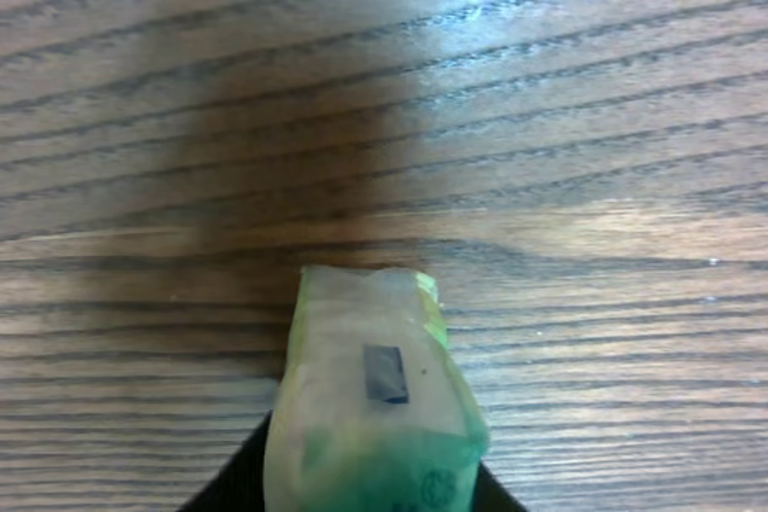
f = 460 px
**What three-part shift, in the hand's frame, reaches the pale green packet near (377,398)?
a) right 4 mm, up 29 mm, back 24 mm
b) right 4 mm, down 29 mm, back 24 mm**
a)

